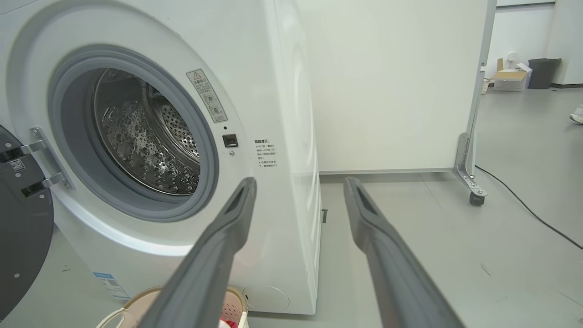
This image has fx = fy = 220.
**Please report the distance between the lens and the point at (40, 200).**
36.7 centimeters

**Could you estimate how far the point at (452, 272) is from the camera?**
53.9 centimeters

**Give me the depth of the point at (527, 91).**
197.1 centimeters

**Give me the range from the camera to the point at (401, 167).**
88.8 centimeters

**The point at (268, 231) is how far from the camera?**
37.0 centimeters

**What depth does the camera see the point at (309, 161) at?**
50.1 centimeters

**How far are the point at (401, 167) and the point at (527, 91) from each other?**
217.5 centimeters

**I'd like the distance from the camera to the point at (73, 138).**
37.4 centimeters

